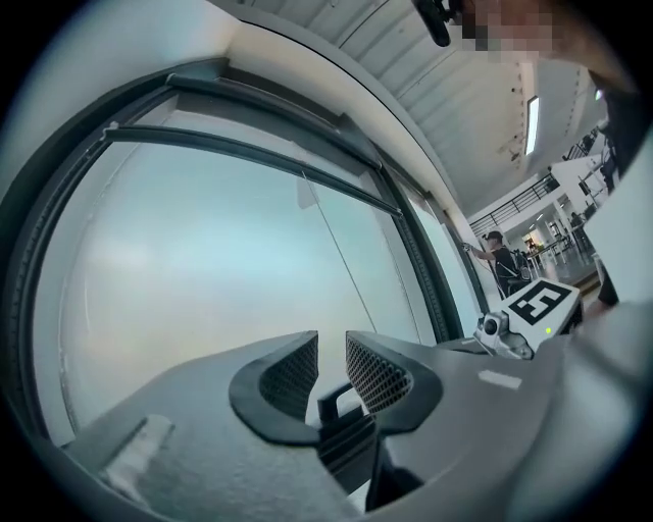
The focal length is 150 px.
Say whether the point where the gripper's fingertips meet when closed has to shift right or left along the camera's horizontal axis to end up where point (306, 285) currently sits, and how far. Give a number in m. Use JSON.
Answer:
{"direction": "left", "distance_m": 0.048}

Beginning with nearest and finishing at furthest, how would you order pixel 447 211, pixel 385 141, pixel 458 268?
pixel 385 141, pixel 458 268, pixel 447 211

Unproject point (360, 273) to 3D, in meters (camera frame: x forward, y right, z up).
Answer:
(0.370, 0.078, -0.044)

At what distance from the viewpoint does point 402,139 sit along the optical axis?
1143 mm

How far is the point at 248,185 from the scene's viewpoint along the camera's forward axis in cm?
28.4

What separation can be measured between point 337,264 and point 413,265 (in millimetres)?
275

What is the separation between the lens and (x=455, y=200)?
240.7 cm

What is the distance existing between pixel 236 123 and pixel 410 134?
5.196 feet

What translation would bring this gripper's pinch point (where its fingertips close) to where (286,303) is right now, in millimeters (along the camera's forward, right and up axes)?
(124, -76, -22)

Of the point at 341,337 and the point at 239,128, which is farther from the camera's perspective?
the point at 239,128

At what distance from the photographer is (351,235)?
0.42m

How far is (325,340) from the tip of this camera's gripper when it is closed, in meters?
0.16

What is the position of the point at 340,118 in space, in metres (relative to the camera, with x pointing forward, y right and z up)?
(0.906, 0.084, 1.009)

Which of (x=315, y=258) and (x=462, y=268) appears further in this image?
(x=462, y=268)

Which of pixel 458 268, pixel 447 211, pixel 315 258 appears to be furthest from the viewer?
pixel 447 211

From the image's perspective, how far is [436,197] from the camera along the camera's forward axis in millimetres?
2044

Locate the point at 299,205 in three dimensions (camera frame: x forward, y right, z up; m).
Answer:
(0.347, -0.069, 0.118)

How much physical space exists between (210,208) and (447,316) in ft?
2.09

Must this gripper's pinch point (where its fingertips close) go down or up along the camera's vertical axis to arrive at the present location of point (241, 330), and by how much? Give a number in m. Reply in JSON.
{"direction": "down", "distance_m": 0.048}

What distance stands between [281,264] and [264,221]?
9.0 centimetres

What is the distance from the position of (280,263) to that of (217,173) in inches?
8.98

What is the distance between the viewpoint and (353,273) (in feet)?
1.17

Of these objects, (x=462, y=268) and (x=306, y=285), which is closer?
(x=306, y=285)

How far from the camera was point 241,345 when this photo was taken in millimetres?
171

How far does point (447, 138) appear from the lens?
1.35 m

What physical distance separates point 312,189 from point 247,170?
0.18 m

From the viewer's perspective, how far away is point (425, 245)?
0.46 meters
